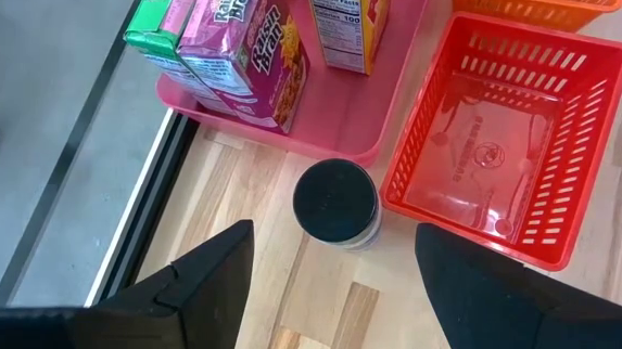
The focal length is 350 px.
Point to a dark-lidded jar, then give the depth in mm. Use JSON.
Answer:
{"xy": [335, 203], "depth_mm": 182}

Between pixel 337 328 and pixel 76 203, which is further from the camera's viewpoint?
pixel 76 203

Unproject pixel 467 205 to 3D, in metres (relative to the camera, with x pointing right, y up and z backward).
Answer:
(0.120, -0.024, -0.271)

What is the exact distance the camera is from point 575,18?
24.7 cm

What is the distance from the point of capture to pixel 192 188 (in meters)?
0.325

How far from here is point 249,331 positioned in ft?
0.930

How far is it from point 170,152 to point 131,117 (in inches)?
46.83

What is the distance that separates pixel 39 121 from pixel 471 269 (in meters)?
1.841

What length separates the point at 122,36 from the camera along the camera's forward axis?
57.96 inches

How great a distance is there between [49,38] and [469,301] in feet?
6.706

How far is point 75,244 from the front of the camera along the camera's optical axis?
4.149 ft

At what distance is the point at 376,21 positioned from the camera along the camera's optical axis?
27.3 centimetres

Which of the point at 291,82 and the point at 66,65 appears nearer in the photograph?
the point at 291,82

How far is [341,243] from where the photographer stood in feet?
0.611

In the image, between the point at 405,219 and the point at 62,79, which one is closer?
the point at 405,219

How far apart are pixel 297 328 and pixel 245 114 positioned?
174 mm

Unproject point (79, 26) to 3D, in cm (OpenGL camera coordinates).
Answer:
(-104.3, 66.7, -154.6)

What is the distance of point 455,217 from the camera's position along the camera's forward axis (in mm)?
271
